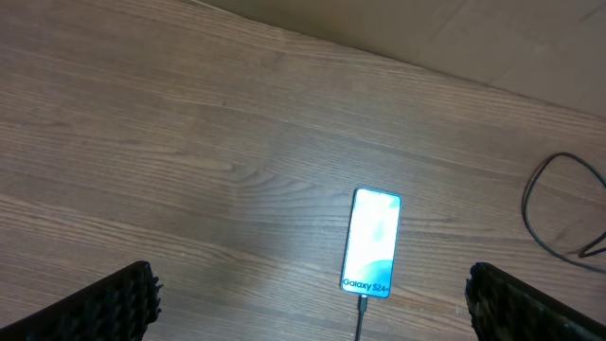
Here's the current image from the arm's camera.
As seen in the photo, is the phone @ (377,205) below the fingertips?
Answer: No.
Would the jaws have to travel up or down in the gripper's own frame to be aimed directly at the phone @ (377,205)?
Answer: It's down.
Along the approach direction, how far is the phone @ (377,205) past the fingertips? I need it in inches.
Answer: 13.5 inches more.
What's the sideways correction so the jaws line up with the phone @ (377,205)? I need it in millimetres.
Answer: Approximately 116 millimetres to the right.
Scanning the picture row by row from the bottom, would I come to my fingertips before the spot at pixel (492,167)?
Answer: Yes.
